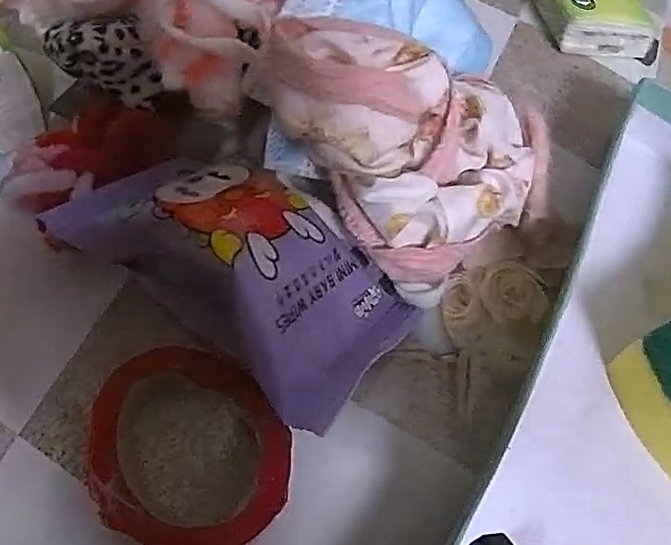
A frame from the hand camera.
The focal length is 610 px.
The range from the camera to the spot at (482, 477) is 6.3 in.
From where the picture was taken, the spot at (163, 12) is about 6.1 in away.
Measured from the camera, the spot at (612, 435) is 6.7 in away.
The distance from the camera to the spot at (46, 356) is 6.6 in.
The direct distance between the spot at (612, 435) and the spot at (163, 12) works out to 7.0 in.
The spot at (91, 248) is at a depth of 5.9 in.
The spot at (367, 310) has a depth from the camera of 6.7 in.
